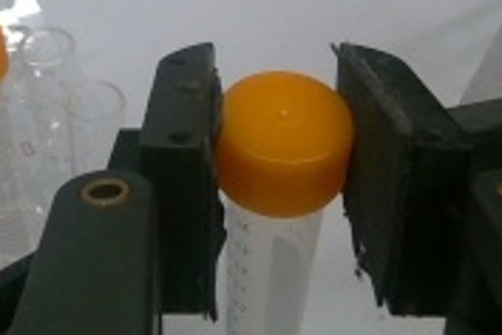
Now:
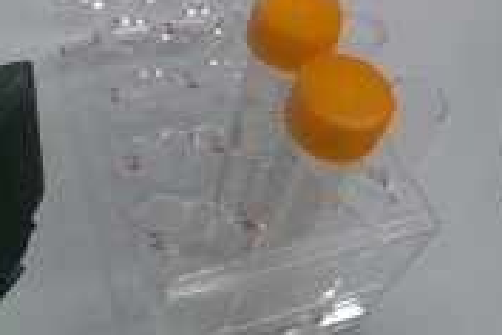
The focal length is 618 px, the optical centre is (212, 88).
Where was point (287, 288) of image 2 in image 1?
hidden
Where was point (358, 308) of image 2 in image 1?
hidden
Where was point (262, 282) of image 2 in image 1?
out of view
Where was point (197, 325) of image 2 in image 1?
out of view
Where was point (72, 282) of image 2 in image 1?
out of view
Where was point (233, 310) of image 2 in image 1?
out of view
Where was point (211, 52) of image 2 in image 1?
out of view
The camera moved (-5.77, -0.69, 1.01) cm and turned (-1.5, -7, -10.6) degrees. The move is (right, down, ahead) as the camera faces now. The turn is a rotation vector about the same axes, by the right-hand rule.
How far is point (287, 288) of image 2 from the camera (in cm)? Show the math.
Same point in image 1: hidden, so can't triangulate
Depth ≈ 16.5 cm
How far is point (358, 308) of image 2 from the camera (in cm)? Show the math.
Same point in image 1: hidden, so can't triangulate
Depth ≈ 20.1 cm
